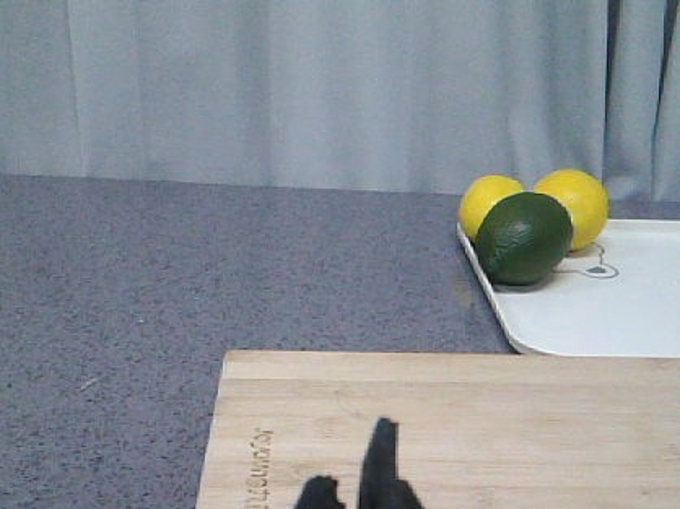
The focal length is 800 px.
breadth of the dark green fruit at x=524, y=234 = 2.7 inches
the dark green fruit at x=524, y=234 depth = 23.1 inches
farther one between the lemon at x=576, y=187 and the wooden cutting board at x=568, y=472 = The lemon
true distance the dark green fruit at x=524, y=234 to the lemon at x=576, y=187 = 4.1 inches
